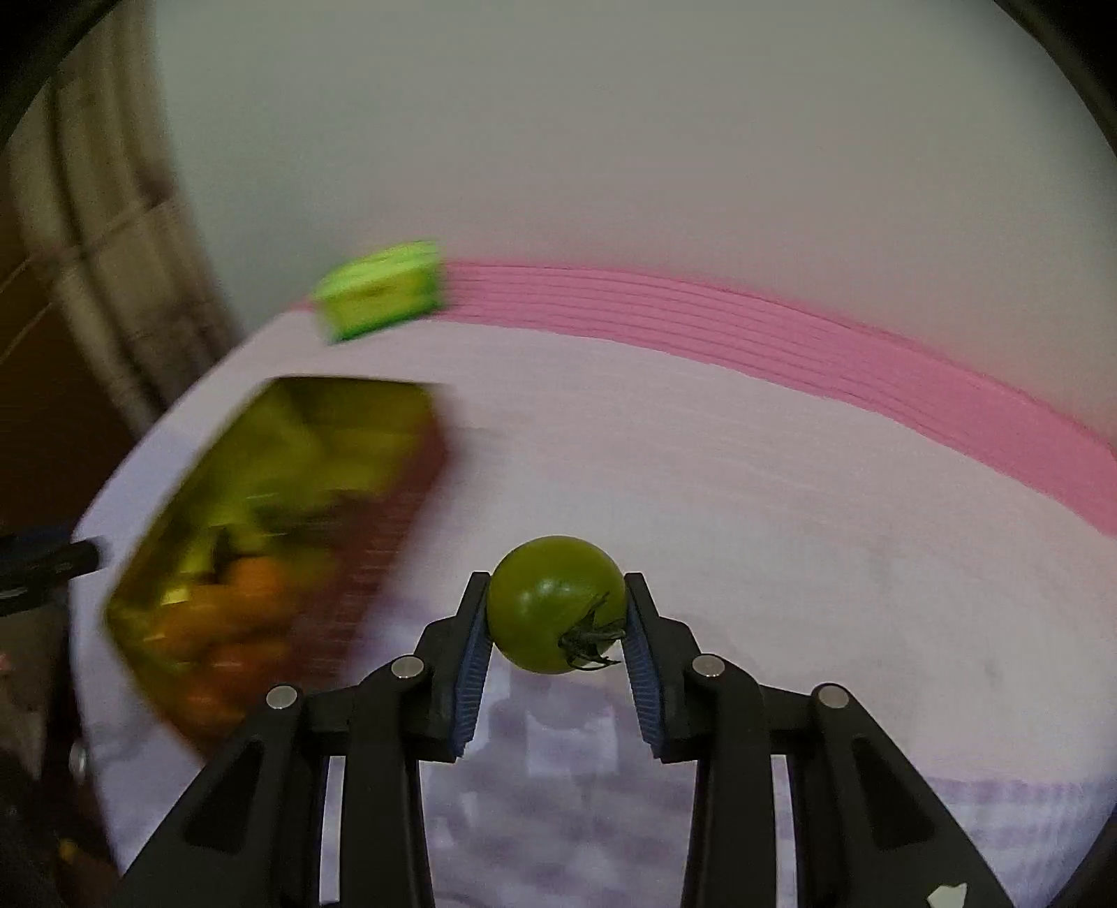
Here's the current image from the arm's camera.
Quick one: is the green tomato at pixel 556,591 under 3 inches wide?
[A] No
[B] Yes
B
Estimate the distance from the camera to the green tomato at pixel 556,591.
[A] 3.8 inches
[B] 2.5 inches
A
